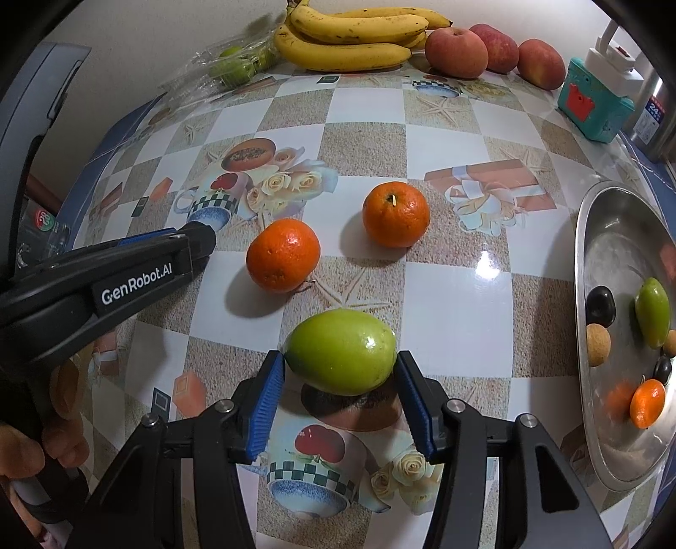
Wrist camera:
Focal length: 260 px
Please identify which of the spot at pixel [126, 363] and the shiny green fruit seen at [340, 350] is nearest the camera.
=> the shiny green fruit seen at [340, 350]
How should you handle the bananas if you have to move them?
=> Gently, to avoid bruising them.
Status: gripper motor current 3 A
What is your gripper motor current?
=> My gripper motor current is 3 A.
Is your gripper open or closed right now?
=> The gripper is partly open, with its fingers apart on either side of a green fruit.
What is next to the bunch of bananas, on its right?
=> Three reddish, apple-like fruits are to the right of the bananas.
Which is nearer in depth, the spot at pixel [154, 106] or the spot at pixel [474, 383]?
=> the spot at pixel [474, 383]
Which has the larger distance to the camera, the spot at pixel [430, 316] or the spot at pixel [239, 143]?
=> the spot at pixel [239, 143]
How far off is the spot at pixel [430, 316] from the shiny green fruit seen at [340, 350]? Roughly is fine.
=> 60mm
